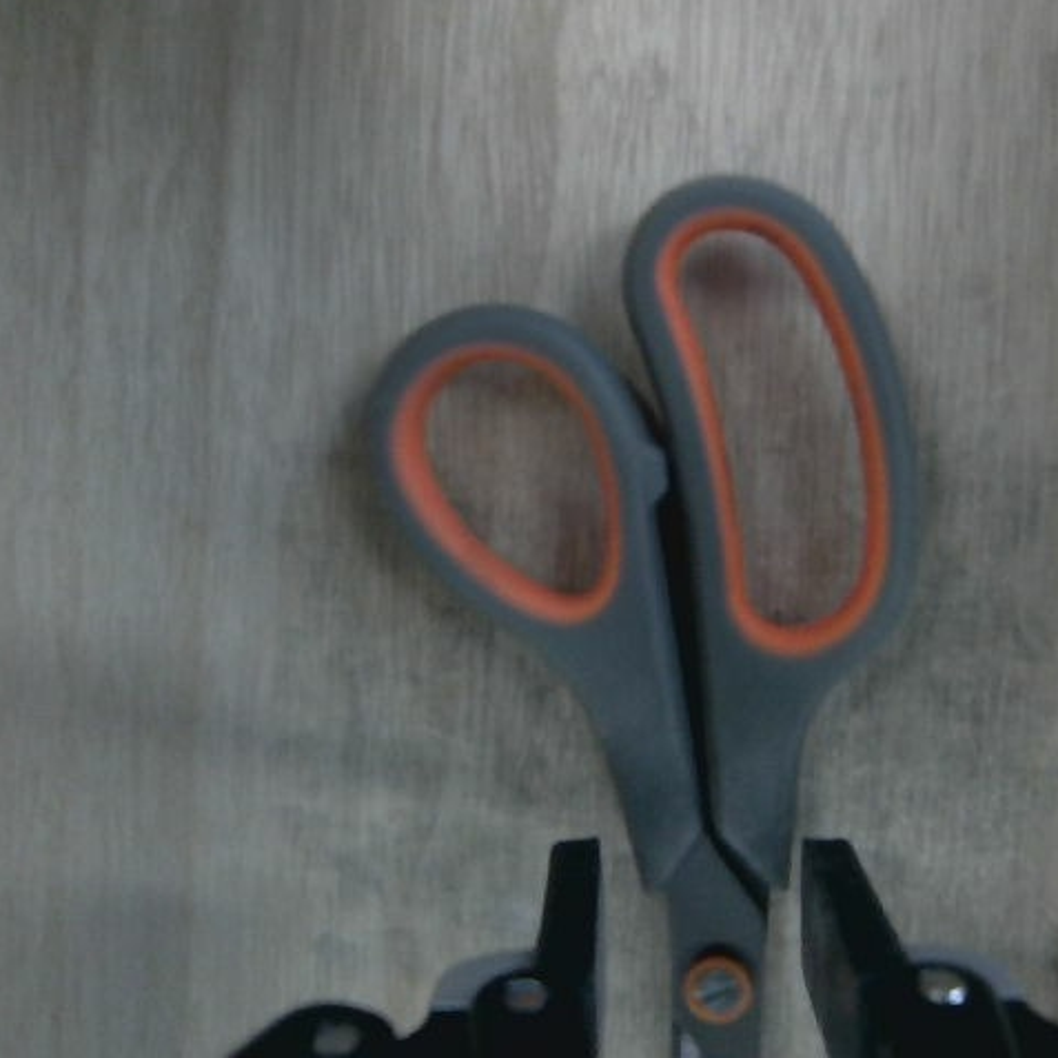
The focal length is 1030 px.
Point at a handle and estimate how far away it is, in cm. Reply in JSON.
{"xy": [768, 670], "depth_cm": 15.4}
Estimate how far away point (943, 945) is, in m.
0.126
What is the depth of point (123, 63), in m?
0.159
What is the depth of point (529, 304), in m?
0.158
